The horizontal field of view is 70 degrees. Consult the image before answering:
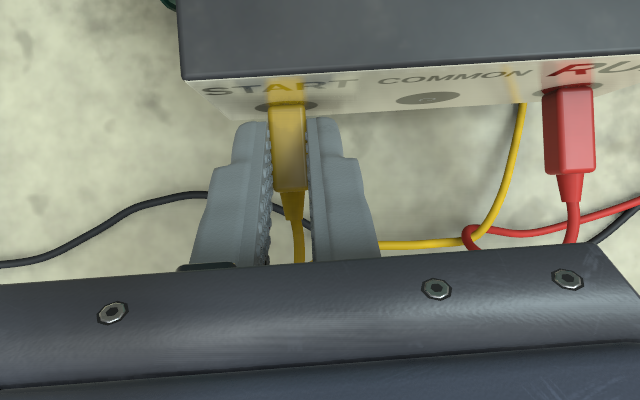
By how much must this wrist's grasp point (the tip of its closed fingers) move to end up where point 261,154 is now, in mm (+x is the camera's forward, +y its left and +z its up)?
(-25, 6, -6)

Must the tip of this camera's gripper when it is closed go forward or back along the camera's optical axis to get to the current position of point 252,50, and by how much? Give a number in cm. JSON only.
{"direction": "back", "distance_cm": 4.5}

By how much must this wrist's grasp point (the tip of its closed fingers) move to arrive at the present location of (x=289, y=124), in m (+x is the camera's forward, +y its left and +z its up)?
(-0.006, -0.001, 0.006)

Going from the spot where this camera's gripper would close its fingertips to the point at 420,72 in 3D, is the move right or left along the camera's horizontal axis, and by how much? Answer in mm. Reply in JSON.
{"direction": "right", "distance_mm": 38}

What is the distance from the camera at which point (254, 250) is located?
0.335 ft

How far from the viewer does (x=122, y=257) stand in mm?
238

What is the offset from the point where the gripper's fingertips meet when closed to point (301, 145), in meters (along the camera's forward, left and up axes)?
(-0.005, -0.005, -0.001)

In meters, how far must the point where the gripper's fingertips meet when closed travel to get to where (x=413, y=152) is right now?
0.10

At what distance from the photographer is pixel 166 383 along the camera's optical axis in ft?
0.20

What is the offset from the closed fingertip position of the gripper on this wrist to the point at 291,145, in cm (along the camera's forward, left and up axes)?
(-0.6, -0.1, -0.1)

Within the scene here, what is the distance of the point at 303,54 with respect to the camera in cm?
11.8

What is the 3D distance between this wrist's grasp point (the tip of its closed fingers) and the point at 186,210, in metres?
0.10

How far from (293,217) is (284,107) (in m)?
0.04

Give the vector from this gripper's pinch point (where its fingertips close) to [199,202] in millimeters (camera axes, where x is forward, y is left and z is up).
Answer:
(75, 51, -21)

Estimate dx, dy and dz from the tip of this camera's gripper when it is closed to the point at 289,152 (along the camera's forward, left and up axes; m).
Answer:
(-0.005, -0.001, -0.003)

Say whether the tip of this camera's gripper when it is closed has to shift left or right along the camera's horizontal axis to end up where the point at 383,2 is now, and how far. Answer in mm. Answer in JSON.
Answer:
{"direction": "right", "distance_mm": 27}

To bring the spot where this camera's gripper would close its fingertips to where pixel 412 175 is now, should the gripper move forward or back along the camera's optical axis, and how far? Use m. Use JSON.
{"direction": "forward", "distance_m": 0.077}

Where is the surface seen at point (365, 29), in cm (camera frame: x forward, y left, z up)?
(11.8, -1.2, 4.4)

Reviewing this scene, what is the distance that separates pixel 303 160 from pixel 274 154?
0.40 inches
